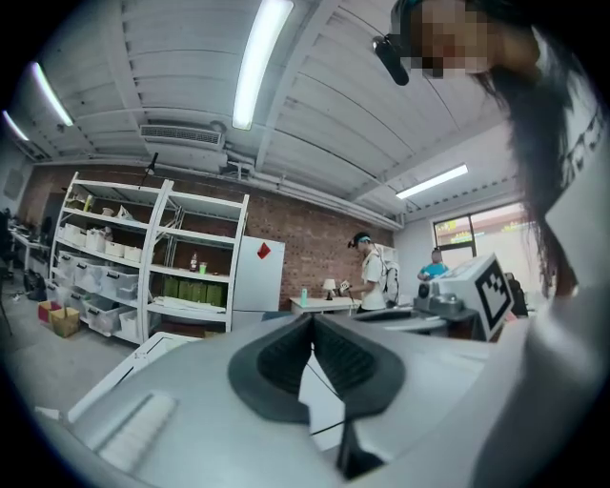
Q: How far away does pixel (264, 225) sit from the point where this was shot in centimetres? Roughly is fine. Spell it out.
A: Two hundred twenty-seven centimetres
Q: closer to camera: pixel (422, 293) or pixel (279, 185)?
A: Pixel (422, 293)
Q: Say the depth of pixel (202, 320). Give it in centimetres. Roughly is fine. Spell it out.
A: One hundred fifty-seven centimetres
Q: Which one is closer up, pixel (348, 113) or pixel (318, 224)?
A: Pixel (348, 113)
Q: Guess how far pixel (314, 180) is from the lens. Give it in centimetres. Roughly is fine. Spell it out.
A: Two hundred fifty-five centimetres
